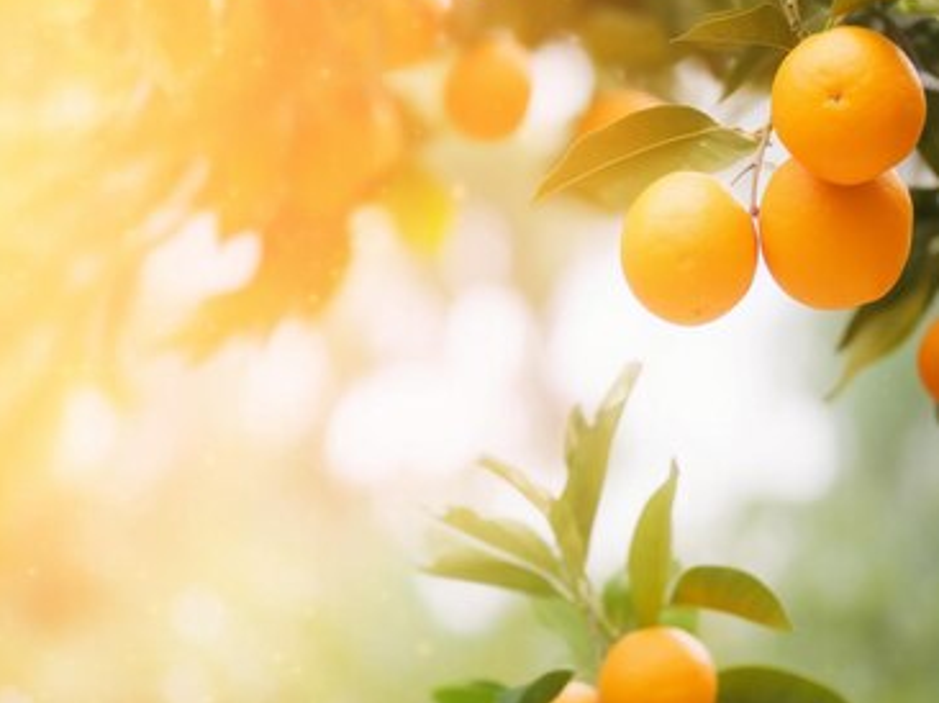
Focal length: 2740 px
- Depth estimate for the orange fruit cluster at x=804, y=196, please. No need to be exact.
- About 1.2 m
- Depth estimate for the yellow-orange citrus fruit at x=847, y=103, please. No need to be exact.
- About 1.2 m
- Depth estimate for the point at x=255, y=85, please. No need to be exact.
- About 1.8 m
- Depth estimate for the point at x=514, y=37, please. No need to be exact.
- About 1.9 m
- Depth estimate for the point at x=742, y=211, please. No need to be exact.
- About 1.2 m
